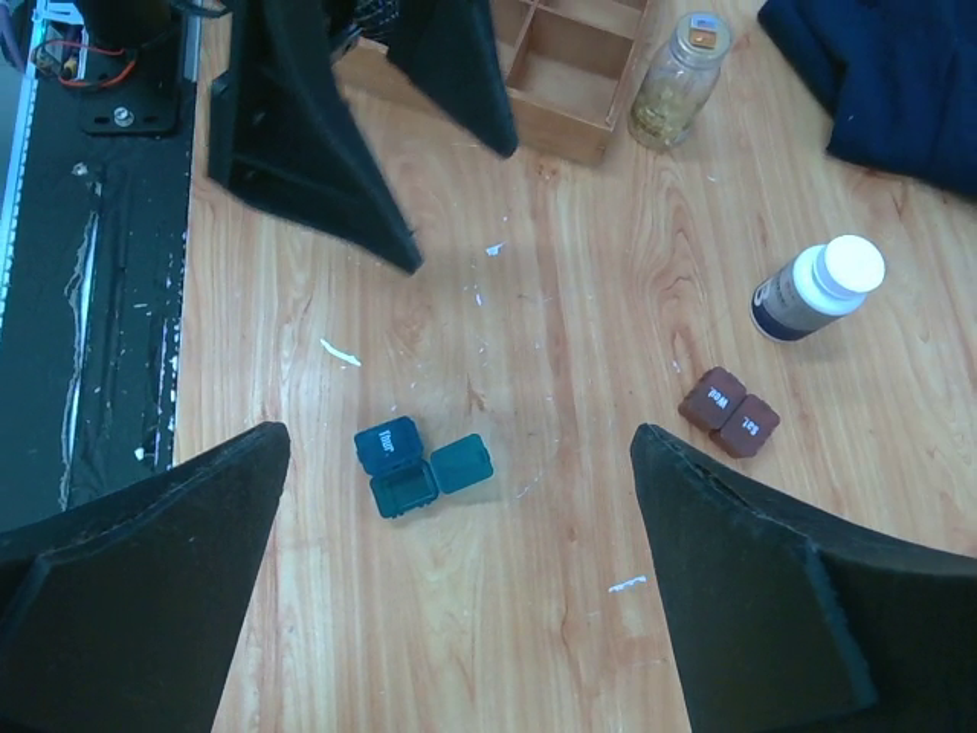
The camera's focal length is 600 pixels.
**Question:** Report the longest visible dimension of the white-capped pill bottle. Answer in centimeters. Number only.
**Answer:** 9.3

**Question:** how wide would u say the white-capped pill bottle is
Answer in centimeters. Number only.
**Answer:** 4.9

